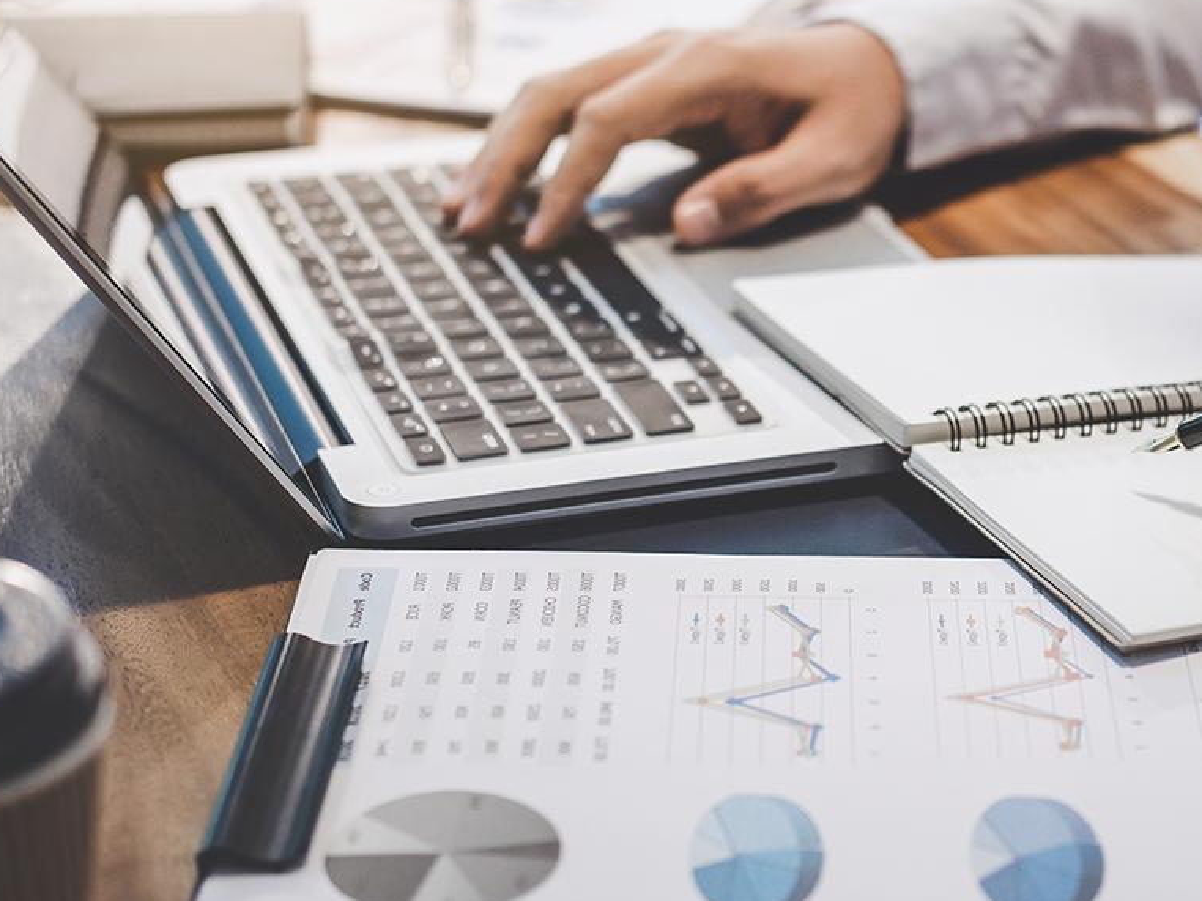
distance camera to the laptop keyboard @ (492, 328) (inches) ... 31.0
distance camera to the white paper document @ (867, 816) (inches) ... 23.2
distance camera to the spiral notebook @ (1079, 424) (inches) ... 28.5
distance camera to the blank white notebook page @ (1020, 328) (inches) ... 31.1
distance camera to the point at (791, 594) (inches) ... 26.2
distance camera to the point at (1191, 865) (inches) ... 22.7
